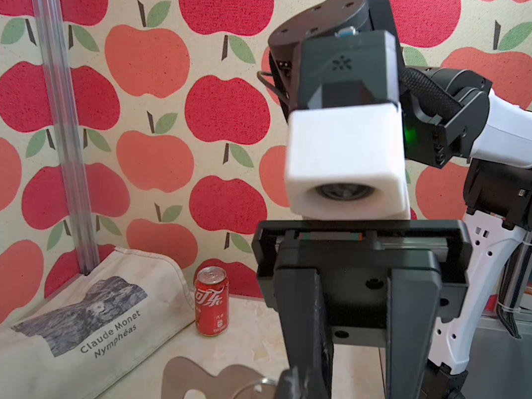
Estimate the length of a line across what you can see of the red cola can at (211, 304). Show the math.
Real size ≈ 12.6 cm
Opposite edges: (210, 266), (213, 335)
Apparent size = √((213 − 210)² + (335 − 266)²) = 69 px
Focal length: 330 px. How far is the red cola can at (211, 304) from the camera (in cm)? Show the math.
Distance = focal length × real size / apparent size = 330 × 12.6 / 69 = 60.3 cm
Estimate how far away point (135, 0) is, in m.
0.669
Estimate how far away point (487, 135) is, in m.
0.316
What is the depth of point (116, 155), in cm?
78.0
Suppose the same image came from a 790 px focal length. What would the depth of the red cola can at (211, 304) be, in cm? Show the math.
Distance = focal length × real size / apparent size = 790 × 12.6 / 69 = 144.3 cm
